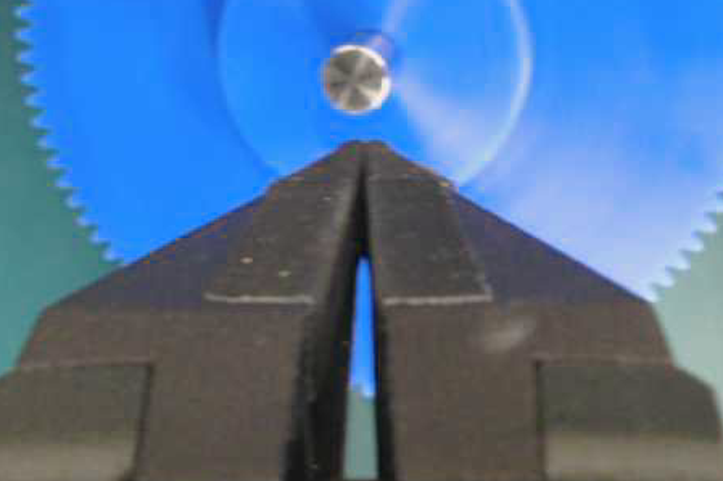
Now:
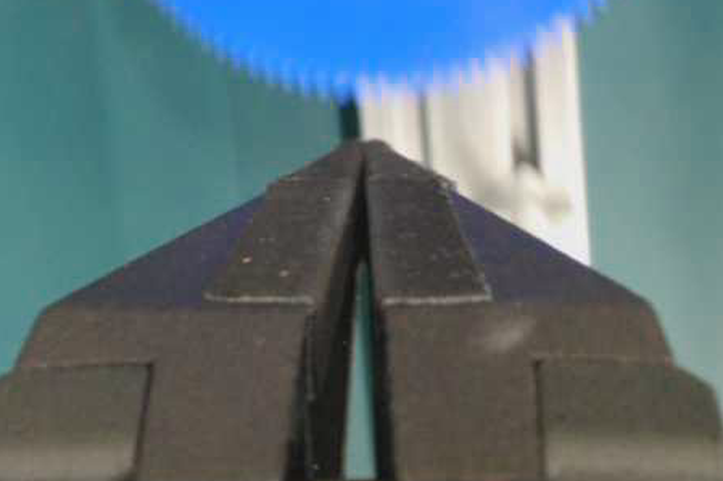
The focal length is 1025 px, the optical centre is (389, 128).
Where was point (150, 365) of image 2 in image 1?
on the gripper
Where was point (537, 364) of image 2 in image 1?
on the gripper
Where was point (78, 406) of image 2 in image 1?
on the gripper
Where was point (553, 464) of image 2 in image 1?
on the gripper
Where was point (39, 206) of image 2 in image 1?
out of view
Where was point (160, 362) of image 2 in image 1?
on the gripper
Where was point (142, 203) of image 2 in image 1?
out of view
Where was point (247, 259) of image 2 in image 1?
on the gripper
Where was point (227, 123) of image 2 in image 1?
hidden
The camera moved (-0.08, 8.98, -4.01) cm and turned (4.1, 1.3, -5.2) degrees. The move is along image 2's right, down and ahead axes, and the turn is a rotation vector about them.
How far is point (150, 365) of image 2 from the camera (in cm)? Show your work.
In image 1: it moves with the camera, so can't triangulate
Estimated depth ≈ 8.9 cm
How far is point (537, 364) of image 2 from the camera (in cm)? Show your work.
In image 1: it moves with the camera, so can't triangulate
Estimated depth ≈ 8.9 cm
